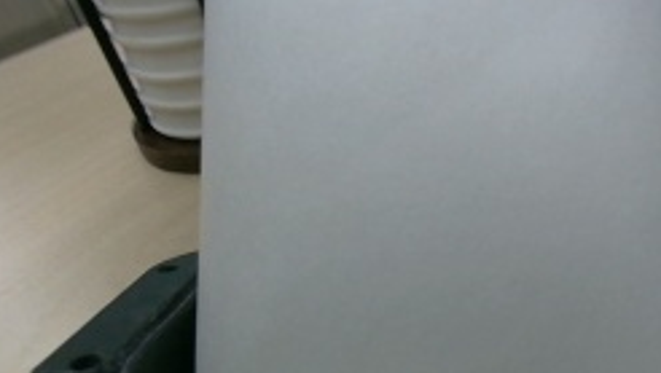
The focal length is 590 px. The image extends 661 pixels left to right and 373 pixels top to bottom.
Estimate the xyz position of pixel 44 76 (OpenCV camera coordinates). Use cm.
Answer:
(-20.8, -8.0, 47.2)

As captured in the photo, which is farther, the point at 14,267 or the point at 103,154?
the point at 103,154

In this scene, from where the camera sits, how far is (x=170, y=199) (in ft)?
0.948

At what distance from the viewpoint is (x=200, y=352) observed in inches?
2.74

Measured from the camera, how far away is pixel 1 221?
309mm

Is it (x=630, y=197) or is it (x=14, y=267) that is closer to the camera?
(x=630, y=197)

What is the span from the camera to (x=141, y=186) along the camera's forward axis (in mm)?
306

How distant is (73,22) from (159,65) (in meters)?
1.578

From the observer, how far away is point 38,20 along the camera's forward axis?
5.375ft

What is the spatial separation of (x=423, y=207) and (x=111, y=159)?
0.311 meters

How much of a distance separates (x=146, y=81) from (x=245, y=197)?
0.253 meters

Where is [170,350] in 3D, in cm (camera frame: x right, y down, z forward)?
(-2.0, 2.1, 7.6)

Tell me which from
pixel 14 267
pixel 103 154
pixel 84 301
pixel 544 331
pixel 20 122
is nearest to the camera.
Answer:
pixel 544 331

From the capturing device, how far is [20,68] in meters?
0.499

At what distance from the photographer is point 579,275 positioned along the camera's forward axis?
49 millimetres

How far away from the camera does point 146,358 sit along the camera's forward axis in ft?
0.235

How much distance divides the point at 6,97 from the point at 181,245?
0.268 m

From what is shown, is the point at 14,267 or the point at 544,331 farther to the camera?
the point at 14,267

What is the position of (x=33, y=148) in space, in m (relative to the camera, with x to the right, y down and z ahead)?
(-0.171, -0.021, 0.371)

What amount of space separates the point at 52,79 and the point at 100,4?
0.672 feet

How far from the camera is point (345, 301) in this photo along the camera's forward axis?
0.054m

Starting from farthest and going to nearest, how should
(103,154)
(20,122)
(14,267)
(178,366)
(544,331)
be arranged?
(20,122) > (103,154) > (14,267) > (178,366) > (544,331)

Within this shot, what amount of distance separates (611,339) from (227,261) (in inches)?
1.54
